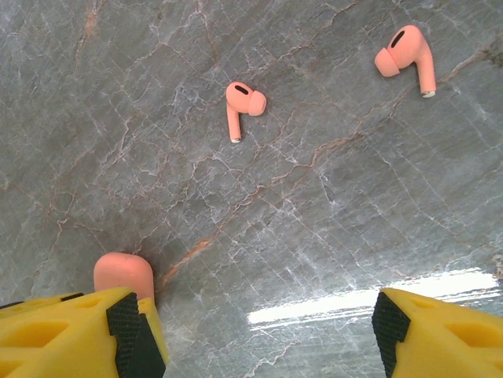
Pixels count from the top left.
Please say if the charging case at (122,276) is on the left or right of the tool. left
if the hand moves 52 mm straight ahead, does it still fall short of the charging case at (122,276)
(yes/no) yes
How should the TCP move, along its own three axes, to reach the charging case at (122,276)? left: 89 mm, then down: 71 mm, then forward: 90 mm
